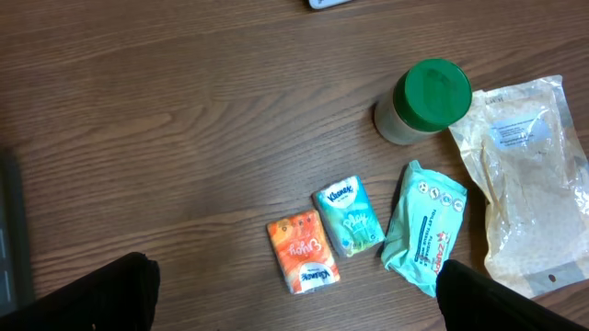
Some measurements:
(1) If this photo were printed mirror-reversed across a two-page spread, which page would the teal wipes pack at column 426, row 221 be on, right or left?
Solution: left
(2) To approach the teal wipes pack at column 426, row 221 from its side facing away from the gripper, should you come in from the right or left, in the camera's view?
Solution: right
